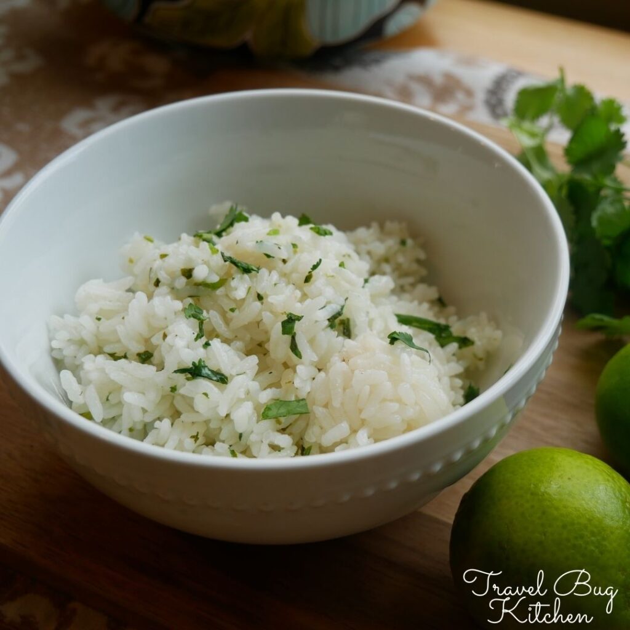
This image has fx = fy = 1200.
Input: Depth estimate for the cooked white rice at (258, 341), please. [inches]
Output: Approx. 12.2 inches
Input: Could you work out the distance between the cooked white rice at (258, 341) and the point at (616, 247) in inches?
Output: Approx. 4.9 inches
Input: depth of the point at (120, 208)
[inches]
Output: Approx. 13.6 inches
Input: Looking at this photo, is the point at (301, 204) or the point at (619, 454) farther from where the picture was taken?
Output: The point at (301, 204)
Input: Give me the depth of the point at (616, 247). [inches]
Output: Approx. 14.5 inches
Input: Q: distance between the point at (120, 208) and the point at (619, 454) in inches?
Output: Approx. 6.1 inches
